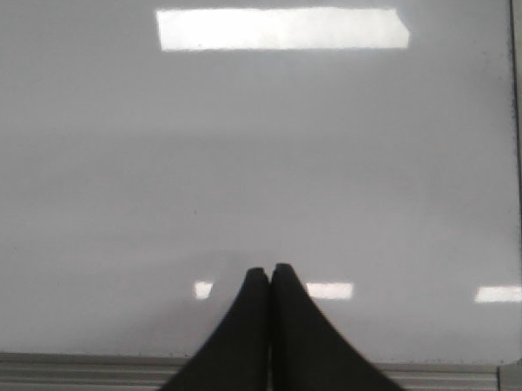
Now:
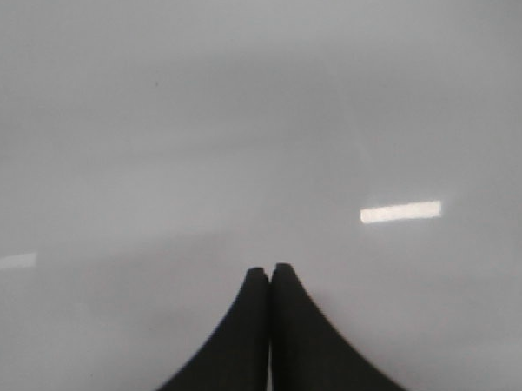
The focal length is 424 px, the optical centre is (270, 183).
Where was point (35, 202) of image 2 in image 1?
out of view
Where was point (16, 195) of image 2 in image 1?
out of view
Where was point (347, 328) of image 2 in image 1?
hidden
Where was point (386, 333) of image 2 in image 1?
hidden
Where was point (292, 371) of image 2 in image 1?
on the gripper
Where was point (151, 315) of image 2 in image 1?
[37, 235]
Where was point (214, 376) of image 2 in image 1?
on the gripper
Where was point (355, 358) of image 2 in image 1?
on the gripper
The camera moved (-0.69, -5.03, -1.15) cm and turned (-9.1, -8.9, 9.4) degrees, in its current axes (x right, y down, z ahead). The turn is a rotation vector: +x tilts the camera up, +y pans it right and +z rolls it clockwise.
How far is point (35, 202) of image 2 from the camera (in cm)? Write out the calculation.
In image 1: out of view, so can't triangulate
Depth ≈ 17.9 cm
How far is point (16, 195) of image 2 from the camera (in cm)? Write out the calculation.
In image 1: out of view, so can't triangulate
Depth ≈ 18.0 cm
